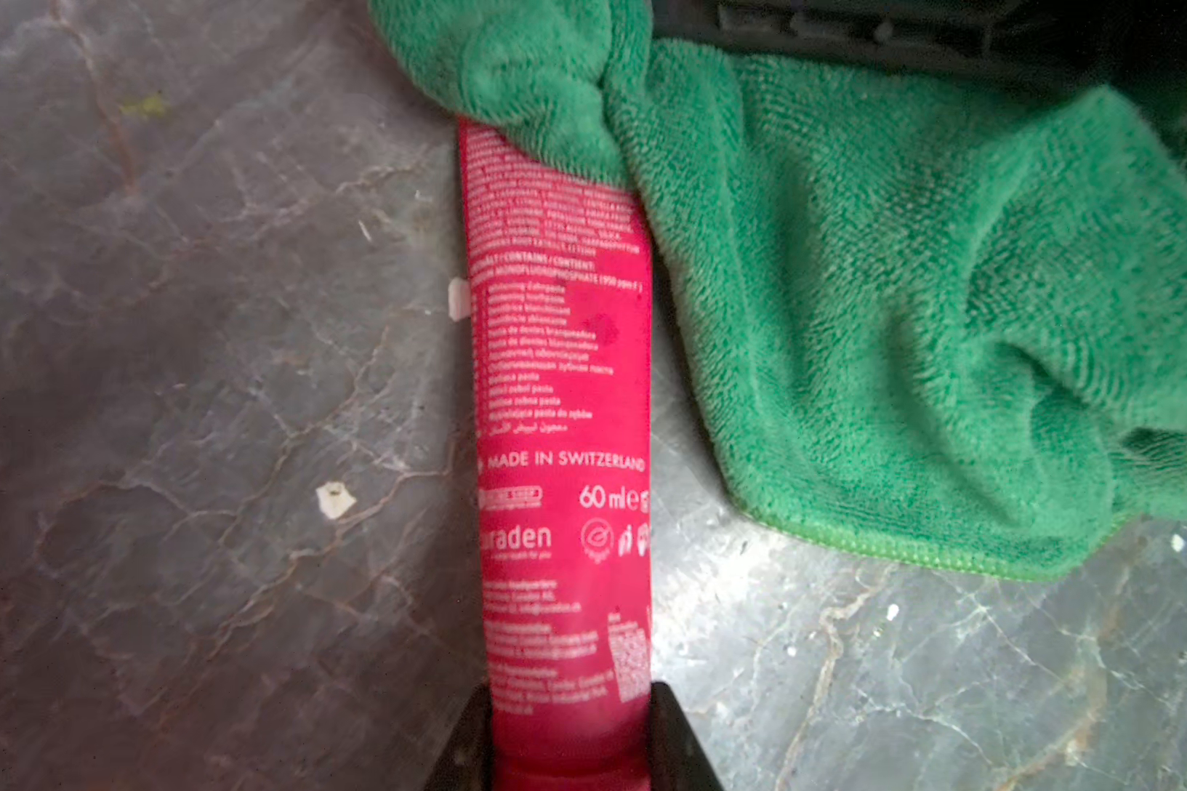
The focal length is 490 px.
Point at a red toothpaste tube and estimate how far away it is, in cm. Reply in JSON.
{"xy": [554, 231], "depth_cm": 9.3}
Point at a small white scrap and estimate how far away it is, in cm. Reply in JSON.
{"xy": [336, 501], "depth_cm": 10.2}
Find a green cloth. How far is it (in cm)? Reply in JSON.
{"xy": [975, 280], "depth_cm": 9.8}
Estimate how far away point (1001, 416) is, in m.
0.103
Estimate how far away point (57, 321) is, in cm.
9.4
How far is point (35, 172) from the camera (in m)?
0.094
